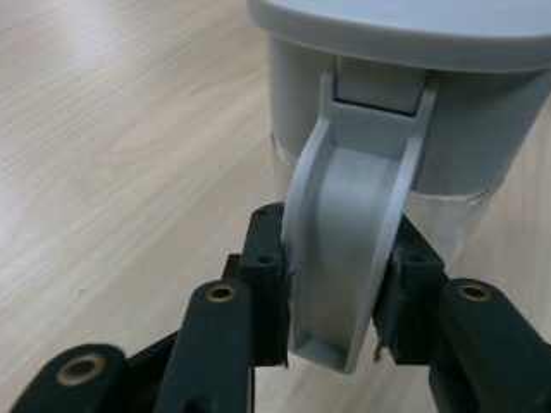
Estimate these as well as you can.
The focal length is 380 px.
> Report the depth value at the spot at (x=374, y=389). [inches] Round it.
5 in
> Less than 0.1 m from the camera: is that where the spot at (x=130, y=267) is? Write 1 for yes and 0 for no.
0
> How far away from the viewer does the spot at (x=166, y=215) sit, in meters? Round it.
0.19 m
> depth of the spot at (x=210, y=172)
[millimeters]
204 mm
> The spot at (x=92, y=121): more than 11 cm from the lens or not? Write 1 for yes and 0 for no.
1
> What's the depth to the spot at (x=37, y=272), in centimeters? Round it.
17 cm
